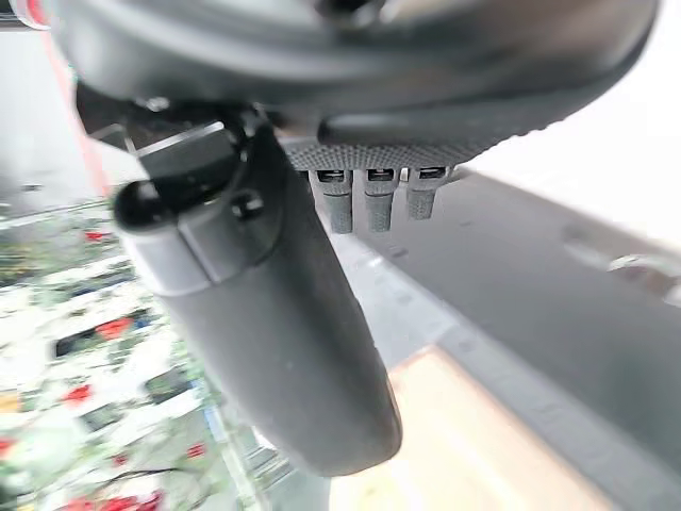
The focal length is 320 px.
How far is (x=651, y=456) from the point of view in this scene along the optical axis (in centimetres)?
26.0

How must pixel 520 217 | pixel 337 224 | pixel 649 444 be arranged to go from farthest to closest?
pixel 520 217 > pixel 649 444 > pixel 337 224

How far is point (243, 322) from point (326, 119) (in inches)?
1.68

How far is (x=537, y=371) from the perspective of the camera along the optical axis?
328 mm

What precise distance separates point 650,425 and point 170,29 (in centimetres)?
42.7

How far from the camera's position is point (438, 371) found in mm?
372

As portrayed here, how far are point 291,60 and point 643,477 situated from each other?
15.09 inches

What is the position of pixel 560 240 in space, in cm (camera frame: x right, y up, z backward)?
(36.9, 4.1, -52.0)

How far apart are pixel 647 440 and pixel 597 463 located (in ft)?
0.192

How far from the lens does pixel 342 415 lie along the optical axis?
0.086 metres

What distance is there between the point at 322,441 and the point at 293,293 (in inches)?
1.91

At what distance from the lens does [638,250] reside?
19.37 inches

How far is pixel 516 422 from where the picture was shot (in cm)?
30.0

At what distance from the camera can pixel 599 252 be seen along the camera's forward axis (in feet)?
1.619

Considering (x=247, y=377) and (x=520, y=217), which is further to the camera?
(x=520, y=217)

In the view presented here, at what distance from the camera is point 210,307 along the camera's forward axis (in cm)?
6.2

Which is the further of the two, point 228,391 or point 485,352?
point 485,352

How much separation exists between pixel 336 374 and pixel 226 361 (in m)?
0.027

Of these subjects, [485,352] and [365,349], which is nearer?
[365,349]

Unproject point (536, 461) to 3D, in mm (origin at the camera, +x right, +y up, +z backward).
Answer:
(198, -192, -310)

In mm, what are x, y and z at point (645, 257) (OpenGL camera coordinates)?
(479, 13, -484)

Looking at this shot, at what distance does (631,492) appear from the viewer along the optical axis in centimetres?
24.1

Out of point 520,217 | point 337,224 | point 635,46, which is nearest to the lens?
point 635,46
